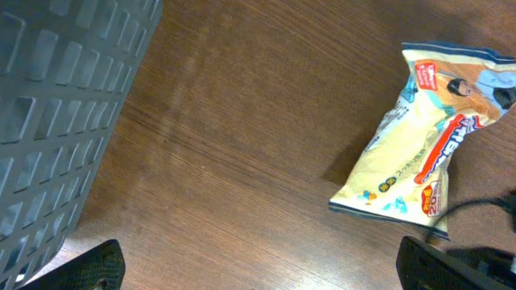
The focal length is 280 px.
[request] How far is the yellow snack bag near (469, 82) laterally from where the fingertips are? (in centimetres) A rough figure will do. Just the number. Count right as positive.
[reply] 18
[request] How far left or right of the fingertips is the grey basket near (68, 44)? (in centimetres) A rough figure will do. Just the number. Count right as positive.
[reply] -11
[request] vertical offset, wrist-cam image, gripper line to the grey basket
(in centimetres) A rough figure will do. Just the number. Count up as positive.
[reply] 6
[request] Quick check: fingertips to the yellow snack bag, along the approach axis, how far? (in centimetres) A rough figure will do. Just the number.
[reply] 17
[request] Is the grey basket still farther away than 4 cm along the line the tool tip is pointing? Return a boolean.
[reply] True
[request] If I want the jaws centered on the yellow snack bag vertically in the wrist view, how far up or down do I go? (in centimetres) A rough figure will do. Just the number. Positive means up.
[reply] 2
